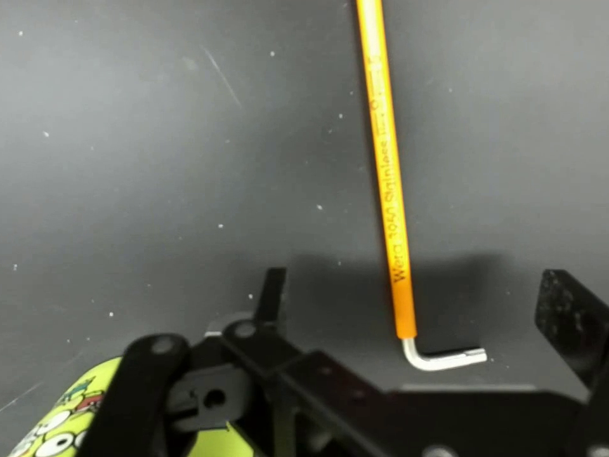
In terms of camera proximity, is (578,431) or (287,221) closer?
(578,431)

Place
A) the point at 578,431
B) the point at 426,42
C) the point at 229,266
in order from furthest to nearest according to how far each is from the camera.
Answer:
1. the point at 229,266
2. the point at 426,42
3. the point at 578,431

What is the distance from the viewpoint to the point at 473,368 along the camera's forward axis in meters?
0.193

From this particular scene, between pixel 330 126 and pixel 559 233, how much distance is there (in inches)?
3.87

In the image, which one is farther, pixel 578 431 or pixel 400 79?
pixel 400 79

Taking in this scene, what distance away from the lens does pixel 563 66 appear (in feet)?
0.529

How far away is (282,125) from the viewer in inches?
6.68

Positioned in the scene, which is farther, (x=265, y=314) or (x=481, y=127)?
(x=481, y=127)

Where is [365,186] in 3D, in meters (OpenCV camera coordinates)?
(0.023, -0.016, 0.174)

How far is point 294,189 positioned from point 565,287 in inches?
3.82

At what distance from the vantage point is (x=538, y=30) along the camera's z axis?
15.8 centimetres

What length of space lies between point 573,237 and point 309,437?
135 millimetres

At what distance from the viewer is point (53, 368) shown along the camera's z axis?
19.8 centimetres

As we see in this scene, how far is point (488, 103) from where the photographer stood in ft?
0.542

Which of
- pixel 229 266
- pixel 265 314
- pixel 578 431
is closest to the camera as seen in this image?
pixel 578 431

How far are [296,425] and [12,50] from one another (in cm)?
15.8

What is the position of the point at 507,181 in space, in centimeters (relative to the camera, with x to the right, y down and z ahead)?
(7.7, -1.8, 17.2)

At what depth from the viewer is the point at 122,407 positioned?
0.090 metres

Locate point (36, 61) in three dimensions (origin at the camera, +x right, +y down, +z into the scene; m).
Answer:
(-0.092, -0.058, 0.167)

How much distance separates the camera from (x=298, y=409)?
9.0 cm

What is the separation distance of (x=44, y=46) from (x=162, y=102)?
43 mm

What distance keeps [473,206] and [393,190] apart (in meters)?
0.033

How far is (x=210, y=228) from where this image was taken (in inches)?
7.11
